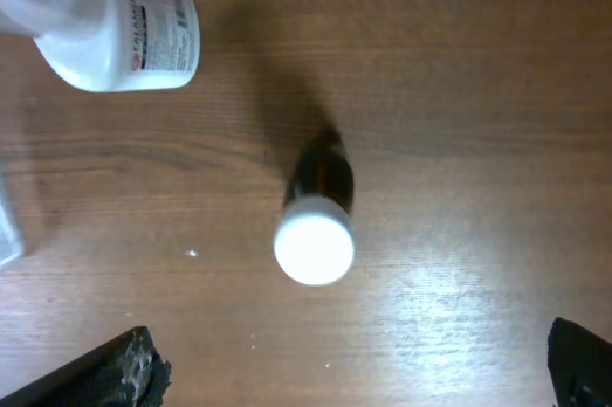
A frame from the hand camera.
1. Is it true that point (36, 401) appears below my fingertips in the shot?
yes
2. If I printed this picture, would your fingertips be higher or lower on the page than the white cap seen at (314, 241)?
lower
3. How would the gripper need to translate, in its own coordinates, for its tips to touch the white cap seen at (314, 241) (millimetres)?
8 mm left, 4 mm up, 47 mm forward
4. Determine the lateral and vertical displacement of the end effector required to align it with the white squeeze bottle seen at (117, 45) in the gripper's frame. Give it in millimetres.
77 mm left, 69 mm up
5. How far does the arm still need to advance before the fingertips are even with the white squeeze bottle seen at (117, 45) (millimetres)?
72 mm
